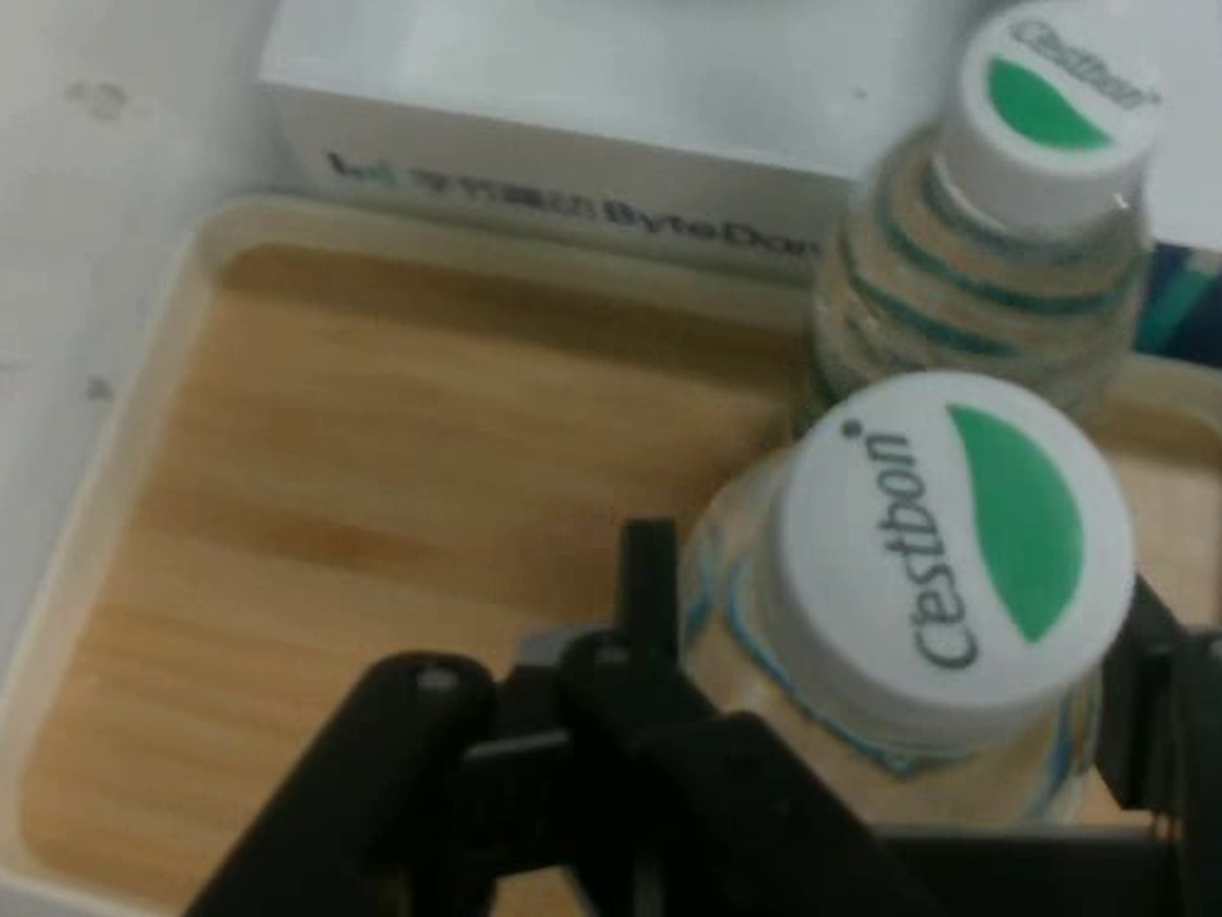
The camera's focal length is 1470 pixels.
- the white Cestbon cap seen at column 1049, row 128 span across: 2.9 centimetres
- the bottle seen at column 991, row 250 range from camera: 24.5 centimetres
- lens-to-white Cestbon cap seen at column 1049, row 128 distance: 21.7 centimetres
